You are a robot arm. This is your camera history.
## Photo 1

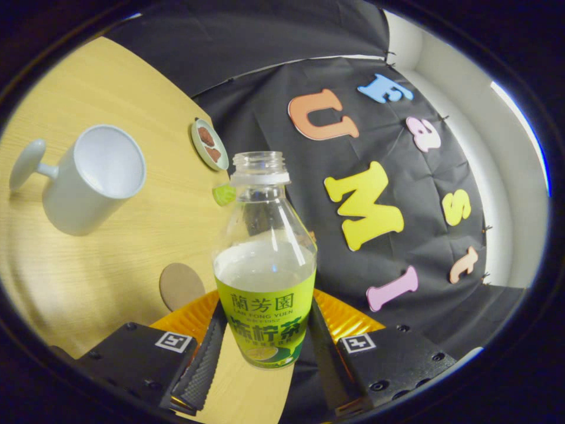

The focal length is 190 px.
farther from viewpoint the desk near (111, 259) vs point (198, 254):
point (198, 254)
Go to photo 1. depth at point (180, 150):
17.3 in
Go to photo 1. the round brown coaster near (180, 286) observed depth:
10.6 in
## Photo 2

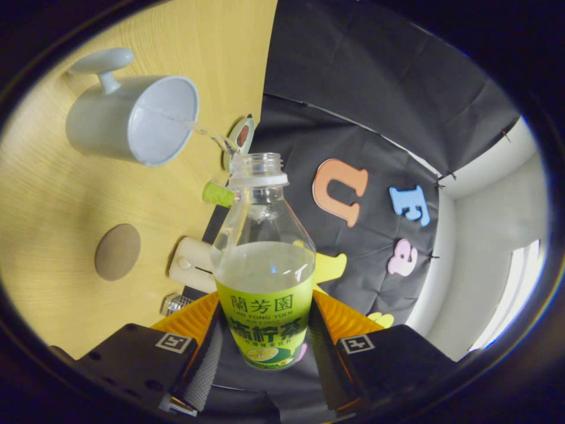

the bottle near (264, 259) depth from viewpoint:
3.8 in
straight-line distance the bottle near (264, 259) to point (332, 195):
30.7 in
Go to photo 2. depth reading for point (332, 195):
32.7 in
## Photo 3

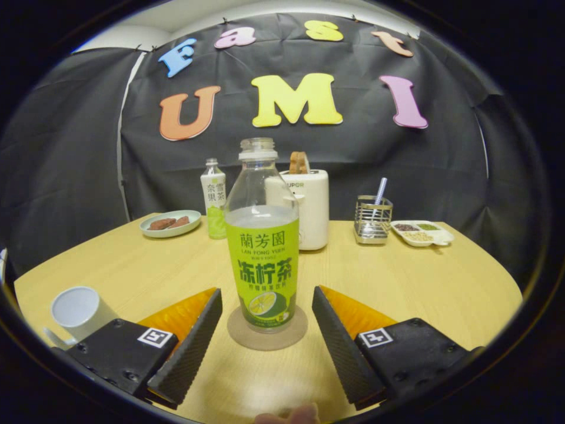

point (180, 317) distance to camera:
3.4 in
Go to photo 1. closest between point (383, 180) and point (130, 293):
point (130, 293)
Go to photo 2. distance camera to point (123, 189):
7.5 in
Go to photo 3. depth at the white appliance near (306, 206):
14.3 in
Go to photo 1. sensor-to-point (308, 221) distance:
29.1 in
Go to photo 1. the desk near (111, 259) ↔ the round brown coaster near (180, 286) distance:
5.6 in
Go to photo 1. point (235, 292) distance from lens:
3.8 in
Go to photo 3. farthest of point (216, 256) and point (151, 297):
point (216, 256)
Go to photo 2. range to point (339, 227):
32.4 in
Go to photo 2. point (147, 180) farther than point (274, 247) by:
5.7 in
